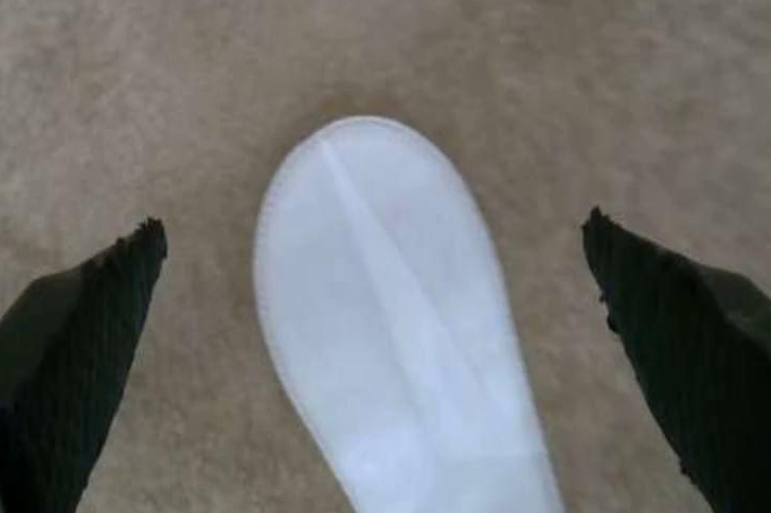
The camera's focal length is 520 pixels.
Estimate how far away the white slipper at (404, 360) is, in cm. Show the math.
Physical size ≈ 11.7 cm
Edges: (287, 392), (515, 330)
Apparent size = √((515 - 287)² + (392 - 330)²) = 236 px
Depth = focal length × physical size / apparent size = 520 × 11.7 / 236 = 25.8 cm
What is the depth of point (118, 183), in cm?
25.4
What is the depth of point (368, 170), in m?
0.243
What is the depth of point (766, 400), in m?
0.076
